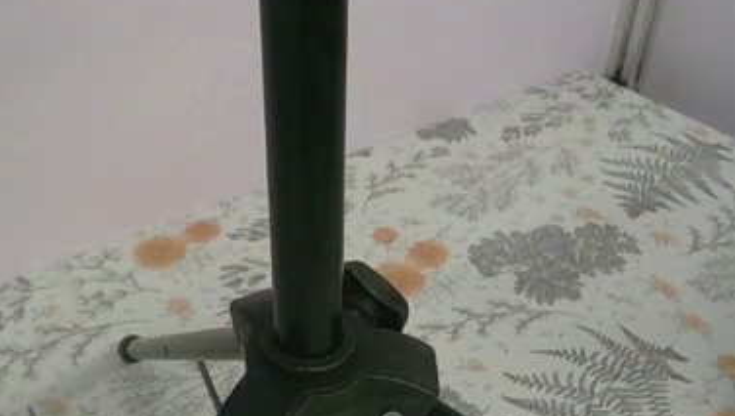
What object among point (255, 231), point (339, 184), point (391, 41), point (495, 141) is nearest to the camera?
point (339, 184)

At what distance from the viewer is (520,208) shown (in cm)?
69.8

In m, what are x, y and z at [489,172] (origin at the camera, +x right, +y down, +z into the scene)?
(0.101, -0.029, 0.741)

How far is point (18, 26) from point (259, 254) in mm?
237

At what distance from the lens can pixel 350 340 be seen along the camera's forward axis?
238 millimetres

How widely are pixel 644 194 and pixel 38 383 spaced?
495mm

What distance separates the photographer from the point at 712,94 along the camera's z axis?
2.853 ft

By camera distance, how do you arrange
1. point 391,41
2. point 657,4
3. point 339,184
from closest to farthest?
point 339,184 → point 391,41 → point 657,4

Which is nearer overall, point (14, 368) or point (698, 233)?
point (14, 368)

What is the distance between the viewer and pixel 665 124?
32.35 inches

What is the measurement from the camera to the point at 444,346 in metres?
0.564

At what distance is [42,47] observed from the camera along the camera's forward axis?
534mm

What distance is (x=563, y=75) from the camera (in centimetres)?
89.7

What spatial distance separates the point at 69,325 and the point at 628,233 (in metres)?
0.424

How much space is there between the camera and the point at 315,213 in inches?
7.98

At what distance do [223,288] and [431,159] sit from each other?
0.243m

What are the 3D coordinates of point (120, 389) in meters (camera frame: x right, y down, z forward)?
(-0.157, 0.115, 0.518)

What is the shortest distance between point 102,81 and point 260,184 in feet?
0.591

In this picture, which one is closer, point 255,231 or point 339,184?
point 339,184

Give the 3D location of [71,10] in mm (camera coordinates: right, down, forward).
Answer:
(-193, -128, 536)

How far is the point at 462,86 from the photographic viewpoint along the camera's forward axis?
2.659 feet

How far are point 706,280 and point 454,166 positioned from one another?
0.724ft
